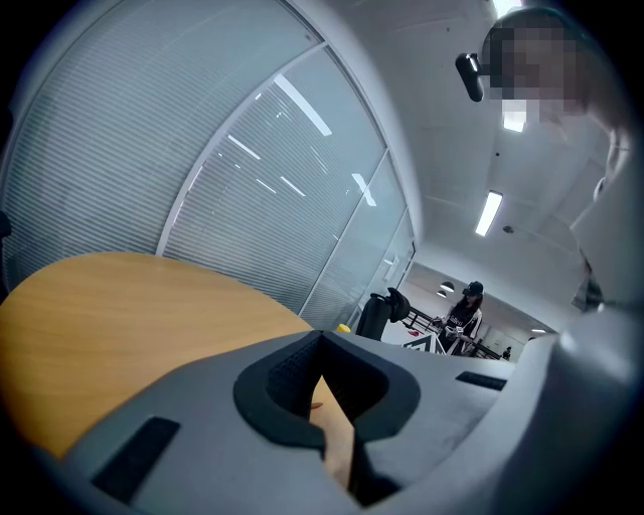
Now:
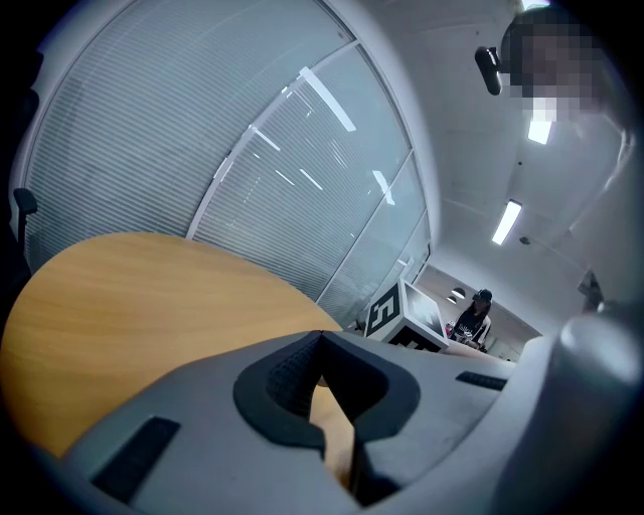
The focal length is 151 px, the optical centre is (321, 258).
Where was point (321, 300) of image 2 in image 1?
[306, 308]
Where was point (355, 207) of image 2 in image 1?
[334, 210]
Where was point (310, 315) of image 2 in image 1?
[290, 326]
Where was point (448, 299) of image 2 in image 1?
[437, 293]
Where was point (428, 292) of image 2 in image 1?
[416, 288]
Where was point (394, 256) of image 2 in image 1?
[379, 256]
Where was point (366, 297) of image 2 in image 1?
[355, 299]
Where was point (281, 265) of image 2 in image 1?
[260, 275]
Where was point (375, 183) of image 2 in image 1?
[354, 184]
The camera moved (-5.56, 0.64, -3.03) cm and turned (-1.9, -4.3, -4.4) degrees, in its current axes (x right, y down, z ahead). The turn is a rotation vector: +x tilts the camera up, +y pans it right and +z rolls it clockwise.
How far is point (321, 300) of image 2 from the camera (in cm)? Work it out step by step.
Match in image 1: (306, 308)
Lens distortion: small
With the camera's turn undone = (306, 308) rotated by (1.9, 4.3, 4.4) degrees = (314, 301)
Parallax in x = 314 - 321 = -7 px, too small to triangulate
Depth ≈ 142.1 cm
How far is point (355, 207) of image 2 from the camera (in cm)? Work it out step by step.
Match in image 1: (334, 210)
Lens distortion: small
With the camera's turn undone = (334, 210) rotated by (1.9, 4.3, 4.4) degrees = (350, 206)
Parallax in x = 350 - 355 = -5 px, too small to triangulate
Depth ≈ 114.0 cm
